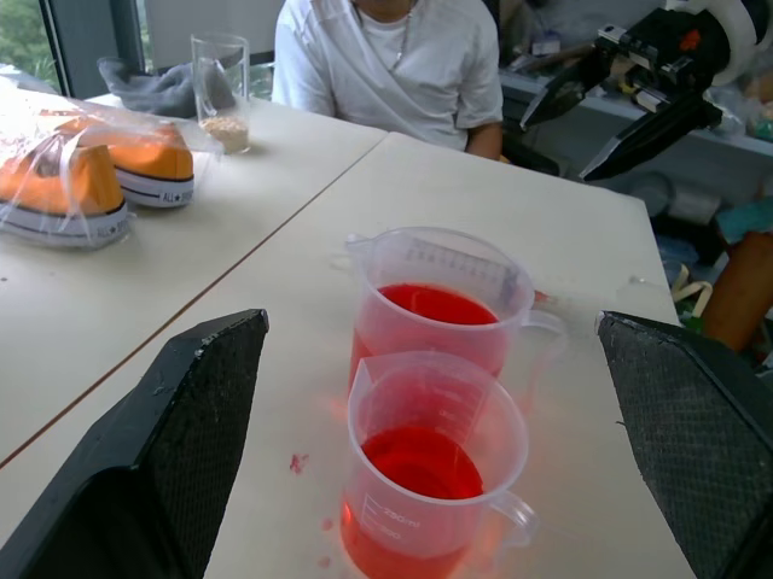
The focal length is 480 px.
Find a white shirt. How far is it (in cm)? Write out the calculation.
Location: (336, 54)
Opposite edges: (275, 74), (497, 74)
Span in the image = 497 - 275 = 222 px
True span ≈ 43.0 cm
Distance = focal length · true span / span in the image = 480 · 43.0 / 222 = 93.0 cm
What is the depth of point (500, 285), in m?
0.28
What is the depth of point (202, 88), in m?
0.54
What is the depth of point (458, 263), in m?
0.30
